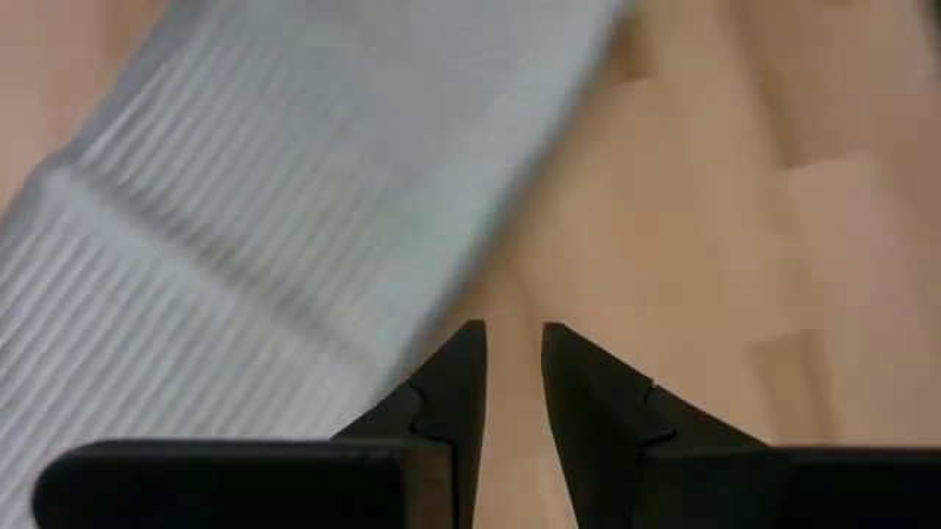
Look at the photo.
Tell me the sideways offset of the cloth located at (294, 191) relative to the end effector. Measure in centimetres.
left: 8.5 centimetres
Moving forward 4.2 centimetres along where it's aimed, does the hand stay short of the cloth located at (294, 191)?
yes
